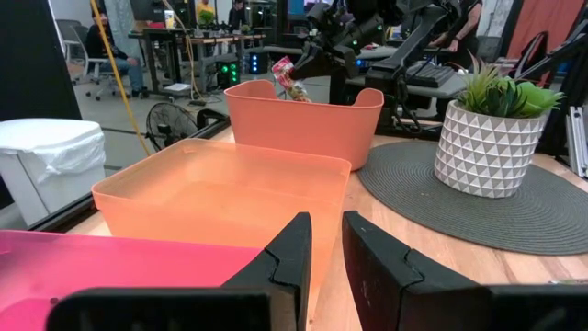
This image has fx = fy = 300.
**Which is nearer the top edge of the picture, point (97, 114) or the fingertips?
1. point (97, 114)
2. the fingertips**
1

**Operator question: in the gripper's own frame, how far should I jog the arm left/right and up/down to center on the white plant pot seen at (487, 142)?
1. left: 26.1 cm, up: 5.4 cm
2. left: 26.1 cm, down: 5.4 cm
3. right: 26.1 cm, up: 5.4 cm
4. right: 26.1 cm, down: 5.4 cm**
4

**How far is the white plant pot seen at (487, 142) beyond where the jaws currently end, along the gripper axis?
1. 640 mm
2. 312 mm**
2

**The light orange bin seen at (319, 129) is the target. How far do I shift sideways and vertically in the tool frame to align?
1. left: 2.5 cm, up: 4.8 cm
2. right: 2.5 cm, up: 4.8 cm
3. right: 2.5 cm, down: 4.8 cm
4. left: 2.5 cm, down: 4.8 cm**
3

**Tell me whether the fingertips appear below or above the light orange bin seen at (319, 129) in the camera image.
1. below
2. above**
1

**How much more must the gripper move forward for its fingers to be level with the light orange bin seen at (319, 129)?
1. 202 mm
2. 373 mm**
2

